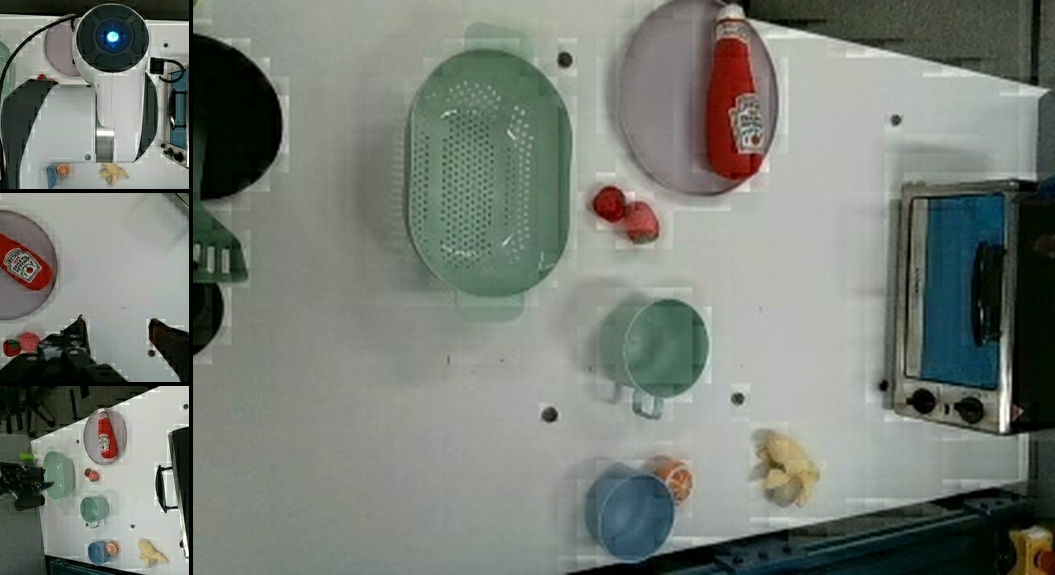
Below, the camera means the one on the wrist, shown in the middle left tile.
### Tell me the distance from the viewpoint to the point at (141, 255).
About 58.1cm

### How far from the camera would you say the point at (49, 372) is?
About 10.2cm

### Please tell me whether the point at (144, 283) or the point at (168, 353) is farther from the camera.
The point at (144, 283)

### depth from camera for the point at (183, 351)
About 13.1cm

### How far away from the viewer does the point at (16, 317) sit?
About 54.5cm

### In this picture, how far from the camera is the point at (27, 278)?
About 49.9cm

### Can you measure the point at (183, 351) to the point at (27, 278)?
About 41.5cm

